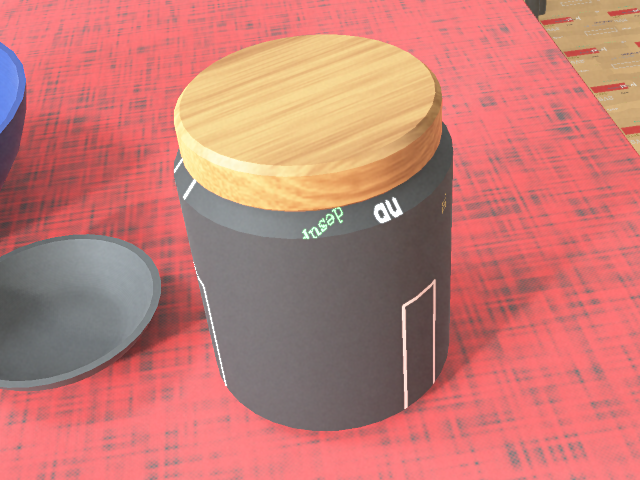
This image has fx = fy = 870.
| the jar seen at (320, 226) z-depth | 23.2 cm. |
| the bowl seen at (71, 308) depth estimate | 34.3 cm. |
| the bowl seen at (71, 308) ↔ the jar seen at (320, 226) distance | 15.2 cm. |
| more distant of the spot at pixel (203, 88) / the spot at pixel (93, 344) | The spot at pixel (93, 344). |
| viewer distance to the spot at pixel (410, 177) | 23.8 cm. |
